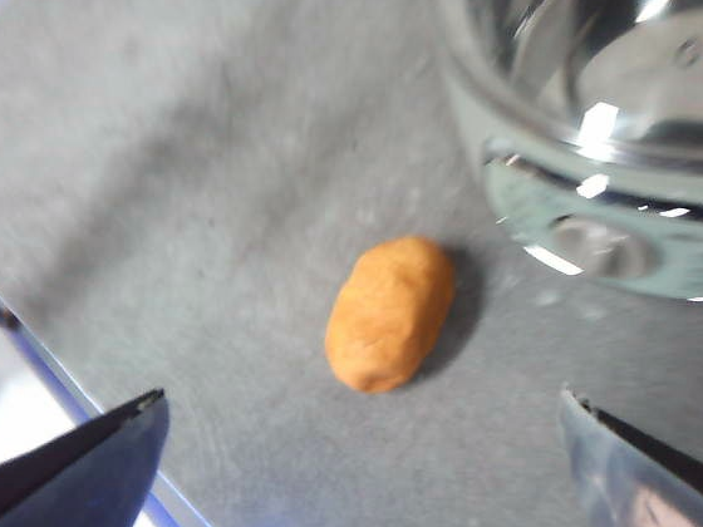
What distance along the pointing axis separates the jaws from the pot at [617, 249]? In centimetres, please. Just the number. 10.1
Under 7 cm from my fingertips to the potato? no
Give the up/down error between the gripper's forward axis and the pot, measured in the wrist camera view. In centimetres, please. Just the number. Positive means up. 1.1
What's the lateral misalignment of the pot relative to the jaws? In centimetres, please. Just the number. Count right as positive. 9.0
